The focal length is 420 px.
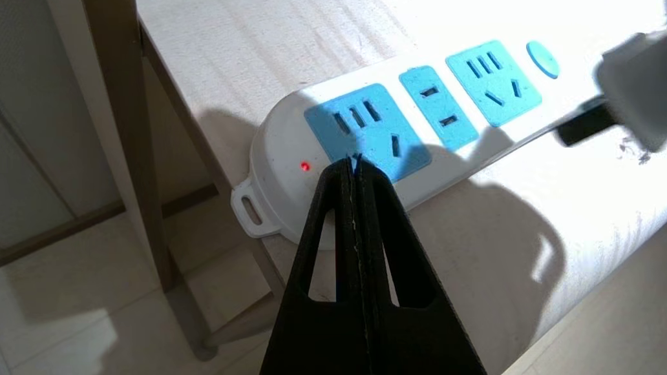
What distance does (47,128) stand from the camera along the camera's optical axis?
1.706 feet

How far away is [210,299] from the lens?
857 millimetres

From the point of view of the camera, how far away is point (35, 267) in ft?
2.500

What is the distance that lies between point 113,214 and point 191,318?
267mm

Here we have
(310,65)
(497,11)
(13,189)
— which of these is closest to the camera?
(310,65)

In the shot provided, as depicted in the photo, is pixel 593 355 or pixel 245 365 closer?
pixel 245 365

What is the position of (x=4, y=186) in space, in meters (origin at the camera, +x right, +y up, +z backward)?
(-0.459, 0.002, -0.560)

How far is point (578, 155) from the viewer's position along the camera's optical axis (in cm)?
25.2

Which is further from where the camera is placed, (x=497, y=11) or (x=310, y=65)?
(x=497, y=11)

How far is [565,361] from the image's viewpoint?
1.117 metres

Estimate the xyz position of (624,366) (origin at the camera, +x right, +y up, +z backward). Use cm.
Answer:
(79.8, -49.4, -117.5)

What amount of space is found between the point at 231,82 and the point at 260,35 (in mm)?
33

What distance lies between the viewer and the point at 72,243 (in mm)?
802

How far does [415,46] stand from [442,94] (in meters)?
0.067

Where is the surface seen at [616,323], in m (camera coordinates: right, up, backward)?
(0.804, -0.386, -1.217)

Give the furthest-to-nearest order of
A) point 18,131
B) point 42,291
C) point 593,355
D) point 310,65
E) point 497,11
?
point 593,355, point 42,291, point 18,131, point 497,11, point 310,65

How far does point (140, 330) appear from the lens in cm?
79.0

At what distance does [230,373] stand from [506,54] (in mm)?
808

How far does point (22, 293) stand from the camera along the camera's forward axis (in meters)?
0.739

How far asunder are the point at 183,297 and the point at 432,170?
79.1 centimetres

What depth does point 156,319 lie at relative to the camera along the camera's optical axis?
808mm

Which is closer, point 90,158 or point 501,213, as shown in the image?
point 501,213

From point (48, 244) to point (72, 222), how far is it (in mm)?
74
